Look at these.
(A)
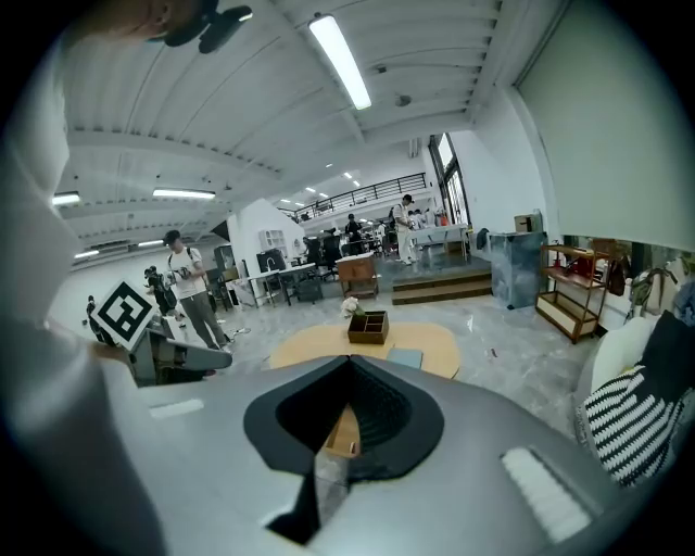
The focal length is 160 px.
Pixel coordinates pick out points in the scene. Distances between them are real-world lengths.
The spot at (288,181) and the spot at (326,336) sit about 3.3 m from each other.
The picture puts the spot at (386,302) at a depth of 2.5 m.
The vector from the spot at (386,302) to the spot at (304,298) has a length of 2.0 m.
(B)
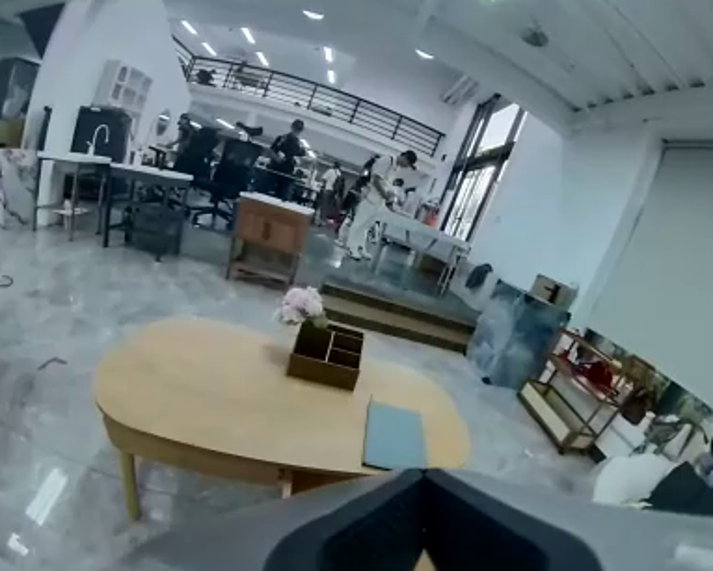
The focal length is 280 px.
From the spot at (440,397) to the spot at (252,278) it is 2.4 m.
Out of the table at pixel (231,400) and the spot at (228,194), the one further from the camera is the spot at (228,194).
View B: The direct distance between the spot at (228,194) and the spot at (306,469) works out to 3.5 m.
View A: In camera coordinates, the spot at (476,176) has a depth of 2.2 m.
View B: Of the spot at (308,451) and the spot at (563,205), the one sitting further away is the spot at (563,205).
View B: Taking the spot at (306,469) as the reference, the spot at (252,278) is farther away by 2.3 m.
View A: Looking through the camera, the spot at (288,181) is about 3.1 m away.
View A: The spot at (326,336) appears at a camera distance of 1.0 m.
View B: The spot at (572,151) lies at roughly 2.3 m from the camera.
